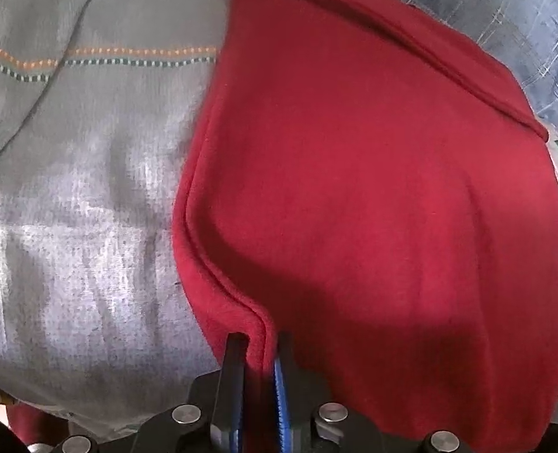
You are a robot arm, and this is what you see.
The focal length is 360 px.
the dark red garment @ (368, 180) vs the grey patterned bedsheet @ (64, 180) farther	the dark red garment
the spot at (486, 331) distance from viewpoint	165 mm
Distance (the dark red garment @ (368, 180), the spot at (22, 338))	162 mm
closer: the spot at (83, 327) or the spot at (251, 267)	the spot at (83, 327)
the spot at (236, 249) camera distance	132 mm
measured depth of the spot at (22, 338)	95 mm
